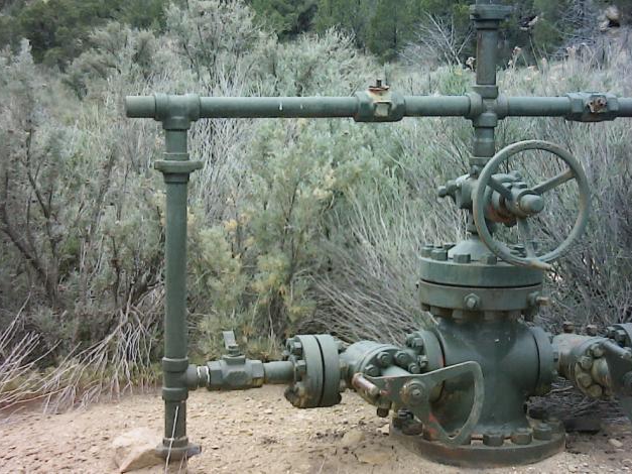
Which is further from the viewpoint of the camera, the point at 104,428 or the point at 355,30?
the point at 355,30

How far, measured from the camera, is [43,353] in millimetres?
4468

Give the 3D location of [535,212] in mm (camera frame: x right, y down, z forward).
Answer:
(660, -74, 2817)

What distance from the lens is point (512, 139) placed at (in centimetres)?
471

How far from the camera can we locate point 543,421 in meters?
3.36

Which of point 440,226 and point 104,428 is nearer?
point 104,428

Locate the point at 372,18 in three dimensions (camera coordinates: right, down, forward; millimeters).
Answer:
(888, -3420, 14811)

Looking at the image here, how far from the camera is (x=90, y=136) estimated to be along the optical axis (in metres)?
5.80

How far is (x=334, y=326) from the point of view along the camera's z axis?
468cm

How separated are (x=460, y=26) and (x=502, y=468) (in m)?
11.1

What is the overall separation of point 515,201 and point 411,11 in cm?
1223

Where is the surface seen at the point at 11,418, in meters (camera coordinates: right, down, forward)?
(-1.24, 0.74, 3.94)

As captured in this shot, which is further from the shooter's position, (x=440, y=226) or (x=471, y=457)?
(x=440, y=226)

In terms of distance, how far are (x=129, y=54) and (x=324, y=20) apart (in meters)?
6.02

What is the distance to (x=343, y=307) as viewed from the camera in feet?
14.9

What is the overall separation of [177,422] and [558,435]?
1.30m

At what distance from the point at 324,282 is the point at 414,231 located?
64 cm

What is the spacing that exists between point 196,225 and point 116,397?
964 mm

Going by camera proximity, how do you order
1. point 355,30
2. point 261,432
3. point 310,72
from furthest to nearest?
point 355,30, point 310,72, point 261,432

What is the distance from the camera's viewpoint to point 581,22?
1884 cm

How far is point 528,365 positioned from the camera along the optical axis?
314cm

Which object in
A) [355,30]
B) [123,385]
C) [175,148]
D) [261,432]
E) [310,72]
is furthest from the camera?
[355,30]

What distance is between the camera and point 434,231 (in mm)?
4467
